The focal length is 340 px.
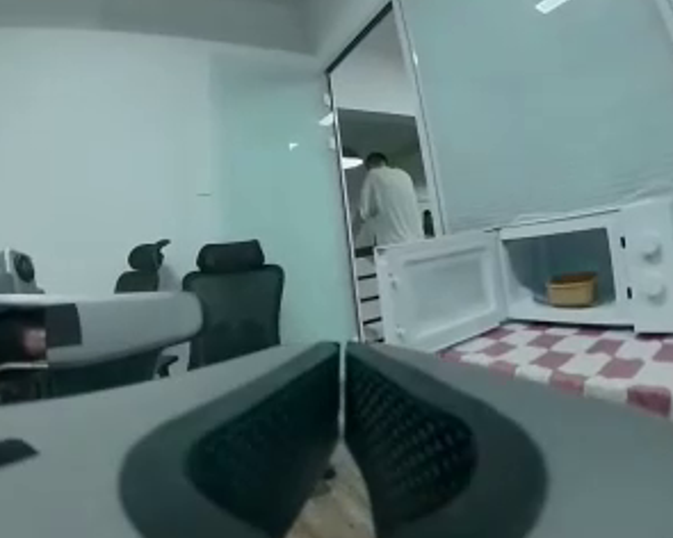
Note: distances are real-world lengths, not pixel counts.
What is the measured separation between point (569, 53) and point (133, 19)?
2512 mm

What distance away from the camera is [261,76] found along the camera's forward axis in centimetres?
205.6

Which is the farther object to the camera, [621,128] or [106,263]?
[106,263]

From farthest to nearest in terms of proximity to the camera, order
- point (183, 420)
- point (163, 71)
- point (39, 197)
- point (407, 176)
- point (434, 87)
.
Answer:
point (407, 176), point (163, 71), point (39, 197), point (434, 87), point (183, 420)

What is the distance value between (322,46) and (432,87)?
1.227m

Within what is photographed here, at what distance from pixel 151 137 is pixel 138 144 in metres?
0.091

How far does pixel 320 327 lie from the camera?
2233mm

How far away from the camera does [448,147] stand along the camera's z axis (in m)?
1.381

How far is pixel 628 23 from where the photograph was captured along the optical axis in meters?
0.628

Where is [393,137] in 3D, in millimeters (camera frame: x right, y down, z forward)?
(448, -1004, 2499)

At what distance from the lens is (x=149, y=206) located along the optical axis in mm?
1815

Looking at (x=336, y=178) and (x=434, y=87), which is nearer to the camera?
(x=434, y=87)

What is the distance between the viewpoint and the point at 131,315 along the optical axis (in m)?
0.135

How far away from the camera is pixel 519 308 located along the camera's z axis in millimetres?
831

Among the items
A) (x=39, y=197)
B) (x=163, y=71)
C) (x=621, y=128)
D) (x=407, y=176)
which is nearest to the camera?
(x=621, y=128)

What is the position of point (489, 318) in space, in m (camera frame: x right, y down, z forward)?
(0.372, 0.132, 0.825)

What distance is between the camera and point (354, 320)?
2.314m

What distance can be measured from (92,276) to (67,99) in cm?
107.5

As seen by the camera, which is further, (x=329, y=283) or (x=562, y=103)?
(x=329, y=283)

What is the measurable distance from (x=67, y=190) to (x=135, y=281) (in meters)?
0.711

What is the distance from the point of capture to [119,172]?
1739mm

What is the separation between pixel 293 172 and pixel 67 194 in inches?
53.83

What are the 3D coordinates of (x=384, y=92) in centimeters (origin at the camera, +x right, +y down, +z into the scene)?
(37.0, -132.8, 235.0)
